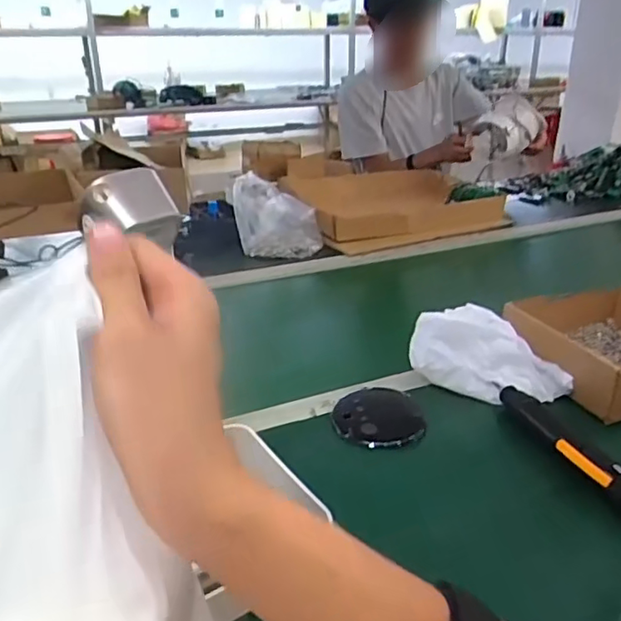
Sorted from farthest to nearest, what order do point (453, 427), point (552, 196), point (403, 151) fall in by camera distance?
point (403, 151) → point (552, 196) → point (453, 427)

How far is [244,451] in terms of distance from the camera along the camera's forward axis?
501mm

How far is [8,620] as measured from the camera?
0.211 metres

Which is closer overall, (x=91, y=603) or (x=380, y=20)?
(x=91, y=603)

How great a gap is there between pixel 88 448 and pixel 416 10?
5.105 ft

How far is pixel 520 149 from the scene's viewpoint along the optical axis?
148.3 cm

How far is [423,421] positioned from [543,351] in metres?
0.182

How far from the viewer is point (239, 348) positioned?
1.180 metres

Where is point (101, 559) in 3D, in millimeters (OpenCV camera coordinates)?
(-79, 94, 226)

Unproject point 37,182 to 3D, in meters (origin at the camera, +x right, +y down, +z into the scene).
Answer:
(-1.000, -0.467, 2.195)

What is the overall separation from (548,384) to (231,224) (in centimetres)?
71.7

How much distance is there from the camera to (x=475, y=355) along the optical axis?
725mm

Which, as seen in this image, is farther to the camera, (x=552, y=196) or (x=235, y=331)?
(x=552, y=196)

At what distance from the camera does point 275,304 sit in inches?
46.63

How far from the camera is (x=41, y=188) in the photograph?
218.4 centimetres

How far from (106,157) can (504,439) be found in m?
1.962

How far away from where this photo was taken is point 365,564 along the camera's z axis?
0.256 m

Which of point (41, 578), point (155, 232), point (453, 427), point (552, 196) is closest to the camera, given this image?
point (41, 578)

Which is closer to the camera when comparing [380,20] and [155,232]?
[155,232]

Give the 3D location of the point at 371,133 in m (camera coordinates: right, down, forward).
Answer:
(0.175, -0.507, 1.721)

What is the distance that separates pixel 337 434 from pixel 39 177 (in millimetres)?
1962

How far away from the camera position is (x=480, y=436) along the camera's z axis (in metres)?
0.645

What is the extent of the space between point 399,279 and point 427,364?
1322mm
